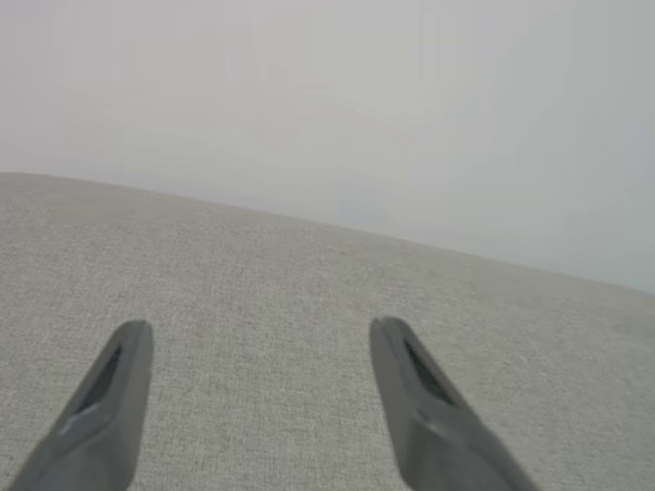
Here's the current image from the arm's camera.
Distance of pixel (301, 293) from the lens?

about 36.0 cm

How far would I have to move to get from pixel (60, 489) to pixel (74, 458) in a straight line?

about 0.5 cm

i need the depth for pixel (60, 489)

about 6.6 cm

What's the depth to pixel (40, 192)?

about 43.1 cm

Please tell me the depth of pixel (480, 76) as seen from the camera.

about 61.6 cm

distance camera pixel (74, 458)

about 6.9 cm

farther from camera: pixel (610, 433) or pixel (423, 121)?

pixel (423, 121)

